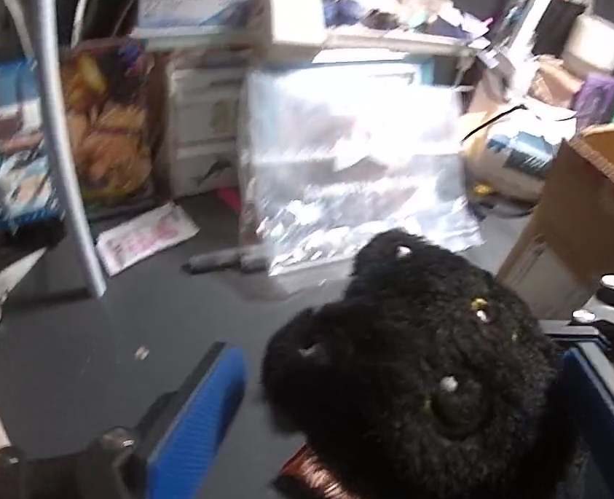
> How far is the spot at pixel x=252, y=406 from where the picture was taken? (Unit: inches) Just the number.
11.4
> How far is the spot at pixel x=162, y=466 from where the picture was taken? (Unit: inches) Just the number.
3.0
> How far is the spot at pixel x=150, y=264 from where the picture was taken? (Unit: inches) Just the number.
14.2
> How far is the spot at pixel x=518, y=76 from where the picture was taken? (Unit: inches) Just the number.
19.0
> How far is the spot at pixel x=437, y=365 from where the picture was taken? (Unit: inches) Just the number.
4.1
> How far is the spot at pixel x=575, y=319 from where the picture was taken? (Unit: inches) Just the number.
5.6
